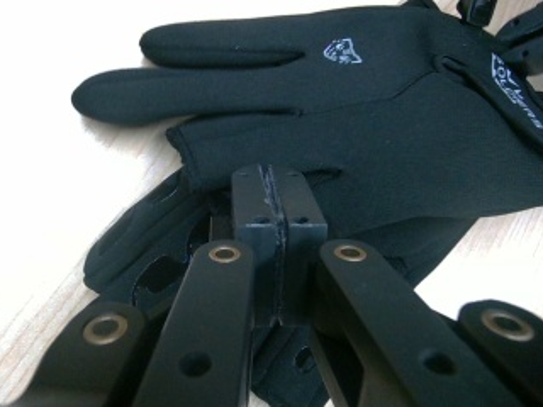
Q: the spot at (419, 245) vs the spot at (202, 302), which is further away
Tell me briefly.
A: Looks like the spot at (419, 245).
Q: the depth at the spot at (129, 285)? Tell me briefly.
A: 0.111 m, roughly.
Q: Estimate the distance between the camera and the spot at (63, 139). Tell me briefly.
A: Roughly 0.128 m.
